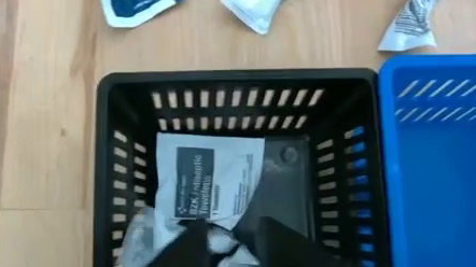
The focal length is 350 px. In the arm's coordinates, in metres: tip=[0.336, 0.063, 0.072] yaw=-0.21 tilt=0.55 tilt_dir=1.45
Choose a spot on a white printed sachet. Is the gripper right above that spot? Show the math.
White printed sachet: at (200, 182)
Spot straight below the gripper: (226, 233)
Error right in the image ≈ -0.012 m
Error up in the image ≈ 0.025 m
Image right, in the arm's axes = (cos(yaw), sin(yaw)) = (cos(-0.21), sin(-0.21)) = (0.978, -0.208)
Image up, in the arm's axes = (-sin(yaw), cos(yaw)) = (0.208, 0.978)
Move = error right · image right + error up · image up = -0.012 · (0.978, -0.208) + 0.025 · (0.208, 0.978) = (-0.007, 0.027) m
Goal = tip + move = (0.336, 0.063) + (-0.007, 0.027) = (0.329, 0.090) m
Length of the move = √((-0.007)² + 0.027²) = 0.028 m
Lined up (within 0.02 m)? 0.028 ≥ 0.02, so no
